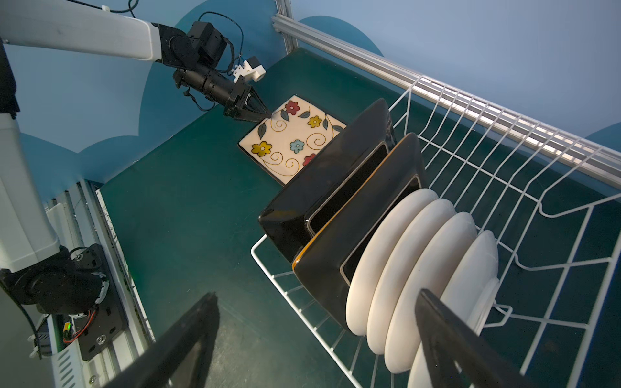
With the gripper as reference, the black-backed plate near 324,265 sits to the right.
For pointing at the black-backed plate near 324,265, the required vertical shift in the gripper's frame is down.
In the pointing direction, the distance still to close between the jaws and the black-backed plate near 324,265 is 8.8 centimetres.
